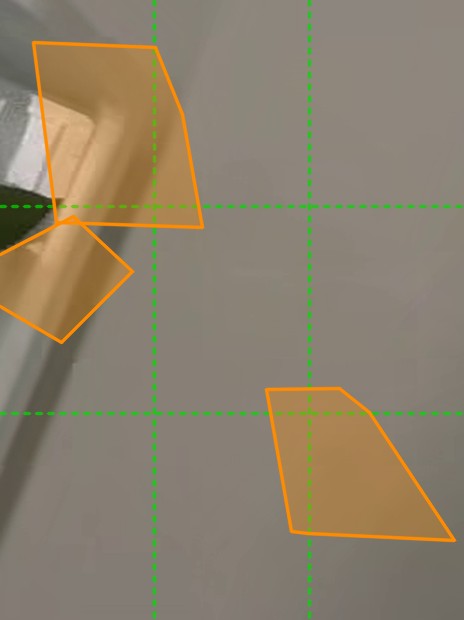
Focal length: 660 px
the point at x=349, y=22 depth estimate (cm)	33.1
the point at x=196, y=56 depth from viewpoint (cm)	33.5
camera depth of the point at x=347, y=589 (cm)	34.9
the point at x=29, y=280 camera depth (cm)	30.7
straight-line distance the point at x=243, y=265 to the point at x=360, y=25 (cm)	14.1
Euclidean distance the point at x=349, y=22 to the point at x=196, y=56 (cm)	8.2
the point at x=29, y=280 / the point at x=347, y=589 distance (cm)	22.4
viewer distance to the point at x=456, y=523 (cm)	34.5
